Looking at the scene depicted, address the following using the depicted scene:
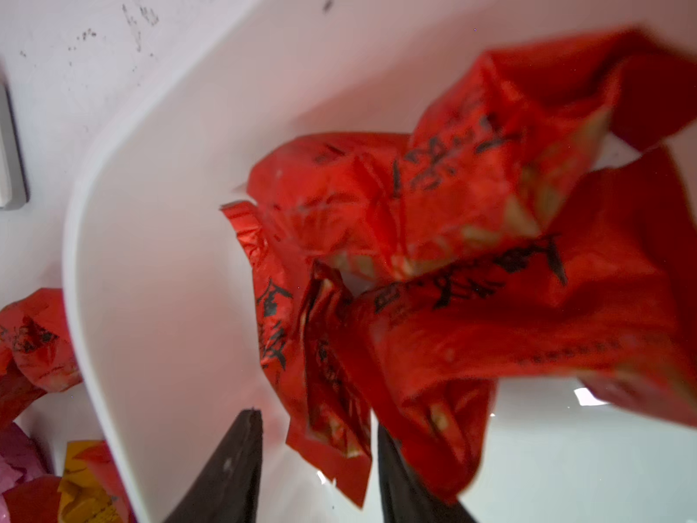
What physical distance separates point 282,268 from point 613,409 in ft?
0.38

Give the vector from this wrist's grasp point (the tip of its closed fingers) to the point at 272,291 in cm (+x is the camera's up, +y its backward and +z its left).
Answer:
(4.1, -0.3, 2.0)

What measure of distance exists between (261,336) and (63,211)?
188mm

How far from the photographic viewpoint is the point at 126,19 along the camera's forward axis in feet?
0.46

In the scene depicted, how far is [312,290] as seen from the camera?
3.56 inches

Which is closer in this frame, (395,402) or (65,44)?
(395,402)

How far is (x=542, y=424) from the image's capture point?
10.7 centimetres

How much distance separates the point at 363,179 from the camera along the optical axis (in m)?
0.07

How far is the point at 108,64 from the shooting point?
150 mm

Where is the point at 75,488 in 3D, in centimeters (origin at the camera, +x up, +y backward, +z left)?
(-12.7, -16.4, 16.4)

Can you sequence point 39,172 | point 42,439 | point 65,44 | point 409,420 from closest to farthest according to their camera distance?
point 409,420, point 65,44, point 39,172, point 42,439

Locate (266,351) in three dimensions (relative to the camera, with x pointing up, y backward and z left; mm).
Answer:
(-28, -97, 28)

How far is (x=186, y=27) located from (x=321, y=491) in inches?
8.55

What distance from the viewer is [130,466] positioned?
0.338ft

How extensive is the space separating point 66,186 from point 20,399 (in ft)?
0.50

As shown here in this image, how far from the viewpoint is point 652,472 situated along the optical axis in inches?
3.89

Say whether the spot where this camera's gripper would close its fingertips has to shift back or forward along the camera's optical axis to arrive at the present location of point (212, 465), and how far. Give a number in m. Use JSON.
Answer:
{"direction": "back", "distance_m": 0.027}

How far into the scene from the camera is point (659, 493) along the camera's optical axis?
9.9cm

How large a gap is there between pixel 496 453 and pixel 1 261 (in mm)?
361

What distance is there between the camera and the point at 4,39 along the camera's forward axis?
0.18 meters

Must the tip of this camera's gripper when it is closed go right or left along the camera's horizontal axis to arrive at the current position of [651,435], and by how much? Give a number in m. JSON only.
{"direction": "right", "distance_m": 0.100}

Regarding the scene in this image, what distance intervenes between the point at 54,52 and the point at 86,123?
46 millimetres

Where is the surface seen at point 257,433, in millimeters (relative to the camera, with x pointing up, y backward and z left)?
(-49, -87, 28)

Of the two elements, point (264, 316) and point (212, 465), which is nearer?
point (212, 465)

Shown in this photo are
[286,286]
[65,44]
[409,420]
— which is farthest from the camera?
[65,44]

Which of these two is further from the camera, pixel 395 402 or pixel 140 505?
pixel 140 505

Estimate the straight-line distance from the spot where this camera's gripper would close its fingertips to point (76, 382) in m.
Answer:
0.18
